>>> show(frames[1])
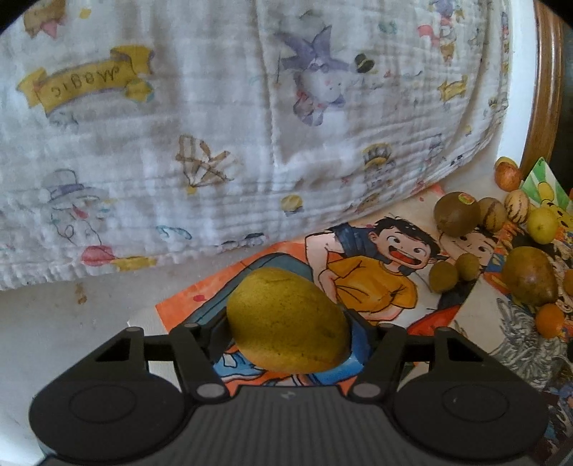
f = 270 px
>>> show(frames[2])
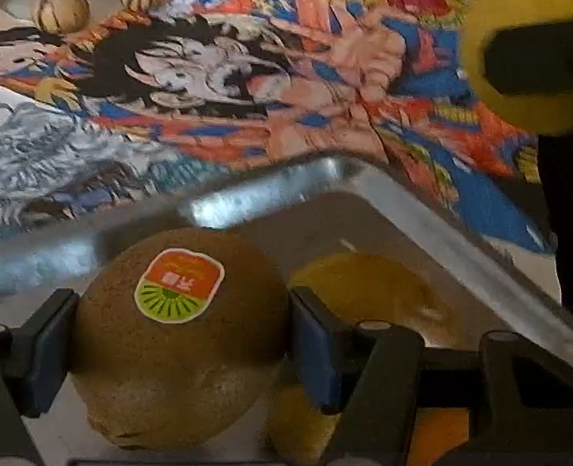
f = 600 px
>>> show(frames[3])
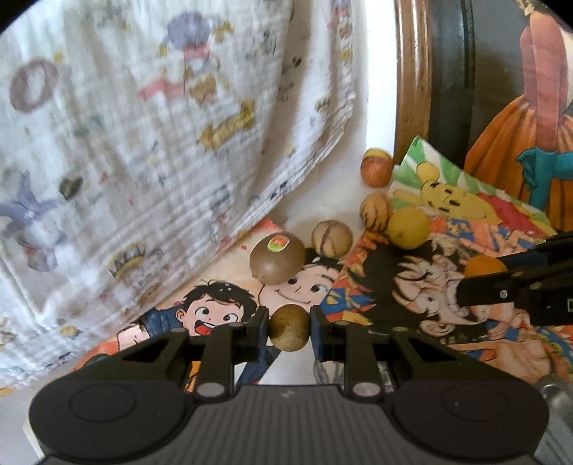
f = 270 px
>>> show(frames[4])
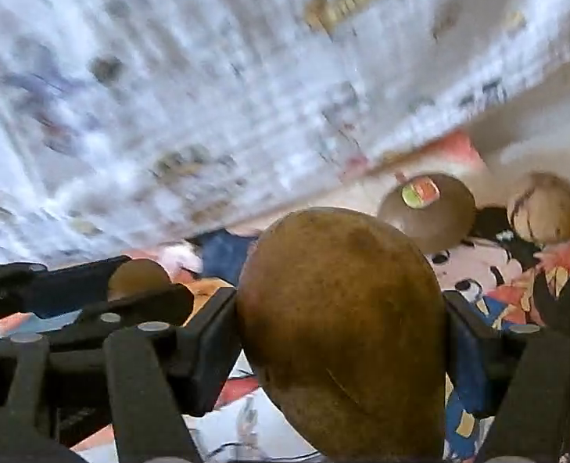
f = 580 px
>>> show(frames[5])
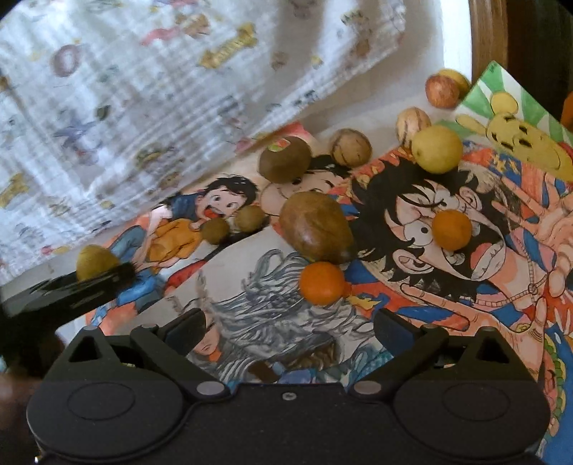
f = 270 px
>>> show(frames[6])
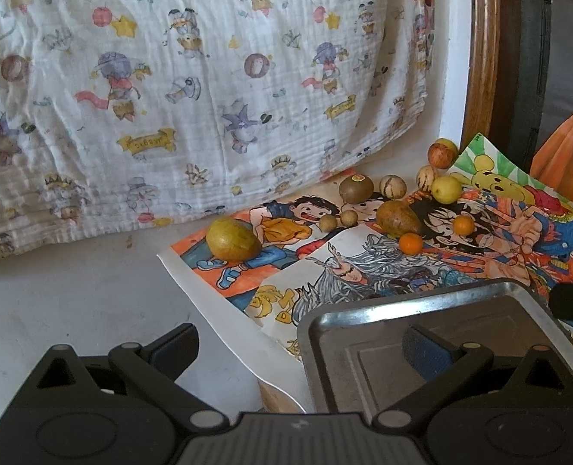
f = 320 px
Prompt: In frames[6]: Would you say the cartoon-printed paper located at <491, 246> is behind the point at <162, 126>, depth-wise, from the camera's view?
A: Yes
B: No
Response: A: Yes

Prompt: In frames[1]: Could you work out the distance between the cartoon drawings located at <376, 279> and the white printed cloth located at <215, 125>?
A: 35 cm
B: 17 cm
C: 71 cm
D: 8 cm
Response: B: 17 cm

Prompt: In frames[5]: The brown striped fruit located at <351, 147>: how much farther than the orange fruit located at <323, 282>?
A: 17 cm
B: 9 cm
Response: B: 9 cm

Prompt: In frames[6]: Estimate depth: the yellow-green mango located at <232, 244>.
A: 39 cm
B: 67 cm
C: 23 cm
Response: A: 39 cm

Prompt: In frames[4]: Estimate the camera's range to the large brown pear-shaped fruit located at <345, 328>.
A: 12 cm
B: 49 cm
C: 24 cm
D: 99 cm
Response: A: 12 cm

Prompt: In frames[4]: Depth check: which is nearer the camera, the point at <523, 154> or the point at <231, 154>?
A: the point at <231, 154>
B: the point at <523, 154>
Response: A: the point at <231, 154>

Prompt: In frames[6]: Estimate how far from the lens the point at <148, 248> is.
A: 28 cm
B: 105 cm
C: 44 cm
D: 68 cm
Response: C: 44 cm

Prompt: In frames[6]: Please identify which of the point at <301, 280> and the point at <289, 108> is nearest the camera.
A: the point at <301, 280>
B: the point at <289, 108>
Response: A: the point at <301, 280>

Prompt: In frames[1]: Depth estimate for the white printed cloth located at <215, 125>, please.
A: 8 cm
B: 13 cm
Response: B: 13 cm

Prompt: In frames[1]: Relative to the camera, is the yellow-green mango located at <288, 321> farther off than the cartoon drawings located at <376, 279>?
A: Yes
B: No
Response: B: No

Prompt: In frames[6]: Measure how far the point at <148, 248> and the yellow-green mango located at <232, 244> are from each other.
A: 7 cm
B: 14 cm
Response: B: 14 cm

